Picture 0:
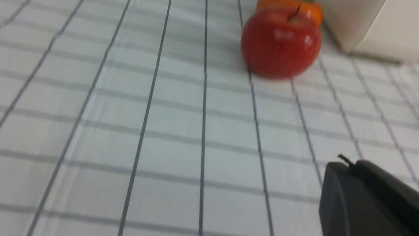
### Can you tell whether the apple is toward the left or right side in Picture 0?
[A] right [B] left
A

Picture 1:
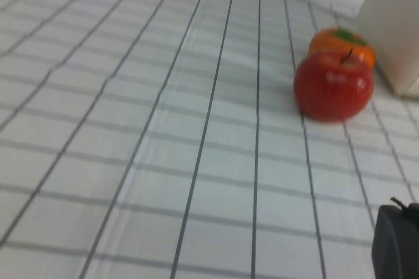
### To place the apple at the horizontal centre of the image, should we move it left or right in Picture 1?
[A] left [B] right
A

